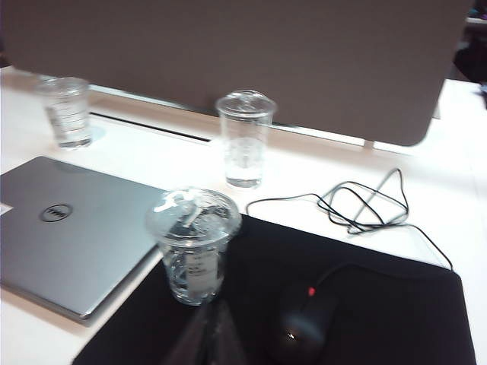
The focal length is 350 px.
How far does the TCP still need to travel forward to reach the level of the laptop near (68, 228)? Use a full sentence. Along where the gripper points, the separation between its tips and the laptop near (68, 228) is 29.5 centimetres.
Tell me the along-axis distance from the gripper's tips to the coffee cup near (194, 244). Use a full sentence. Looking down the gripper's axis, the fingertips are behind the coffee cup near (194, 244) by 17.9 centimetres.
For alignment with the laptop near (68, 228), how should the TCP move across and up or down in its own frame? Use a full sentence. To line the gripper up with the laptop near (68, 228) in its own frame, it should move 23.6 centimetres left and 21.4 centimetres down.
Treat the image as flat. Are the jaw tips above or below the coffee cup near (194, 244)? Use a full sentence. In the image, the jaw tips are below the coffee cup near (194, 244).
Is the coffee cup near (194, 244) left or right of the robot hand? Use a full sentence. To bring the tool in line with the coffee cup near (194, 244), nudge it left.
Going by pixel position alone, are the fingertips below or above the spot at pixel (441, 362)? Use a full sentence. The fingertips appear above the spot at pixel (441, 362) in the picture.
